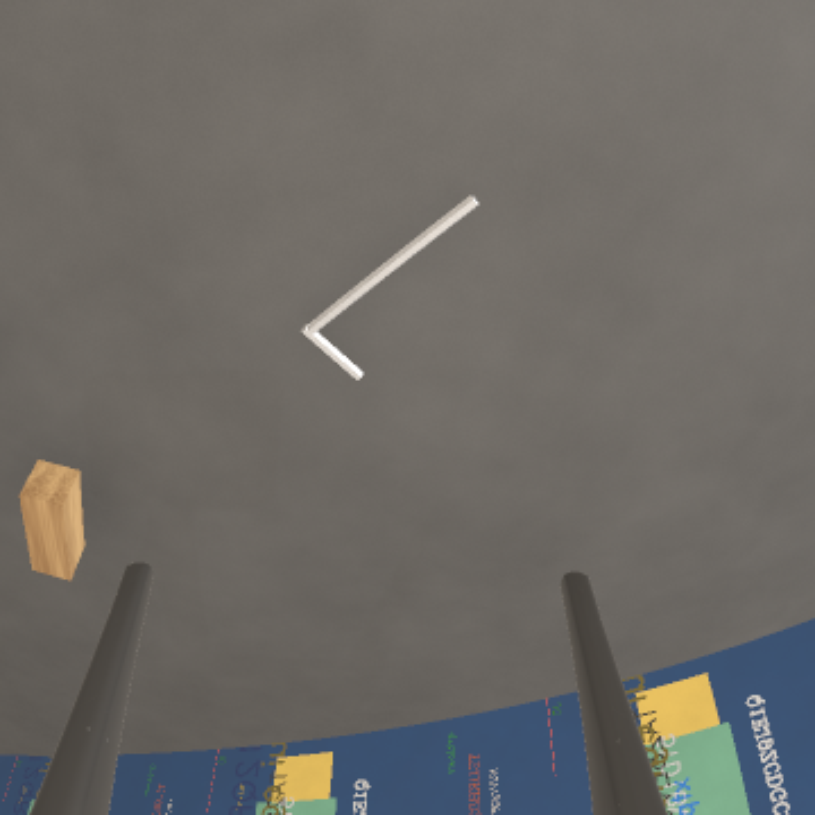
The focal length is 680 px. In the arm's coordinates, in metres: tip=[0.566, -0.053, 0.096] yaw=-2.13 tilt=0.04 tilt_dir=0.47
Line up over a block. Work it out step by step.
Block: at (53, 519)
Spot straight below the gripper: (372, 336)
Gap right in the picture ≈ -0.121 m
Gap up in the picture ≈ -0.074 m
Picture right, in the arm's axes = (cos(yaw), sin(yaw)) = (cos(-2.13), sin(-2.13)) = (-0.531, -0.848)
Picture up, in the arm's axes = (-sin(yaw), cos(yaw)) = (0.848, -0.531)
Move = gap right × picture right + gap up × picture up = -0.121 × (-0.531, -0.848) + (-0.074) × (0.848, -0.531) = (0.001, 0.142) m
New position = tip + move = (0.566, -0.053) + (0.001, 0.142) = (0.567, 0.089) m
Length of the move = √(0.001² + 0.142²) = 0.142 m
Already lined up (within 0.02 m)? 0.142 ≥ 0.02, so no
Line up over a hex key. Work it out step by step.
Hex key: at (376, 279)
Spot straight below the gripper: (372, 336)
Gap right in the picture ≈ 0.001 m
Gap up in the picture ≈ 0.022 m
Picture right, in the arm's axes = (cos(yaw), sin(yaw)) = (cos(-2.13), sin(-2.13)) = (-0.531, -0.848)
Picture up, in the arm's axes = (-sin(yaw), cos(yaw)) = (0.848, -0.531)
Move = gap right × picture right + gap up × picture up = 0.001 × (-0.531, -0.848) + 0.022 × (0.848, -0.531) = (0.018, -0.013) m
New position = tip + move = (0.566, -0.053) + (0.018, -0.013) = (0.584, -0.066) m
Length of the move = √(0.018² + (-0.013)²) = 0.022 m
Already lined up (within 0.02 m)? 0.022 ≥ 0.02, so no
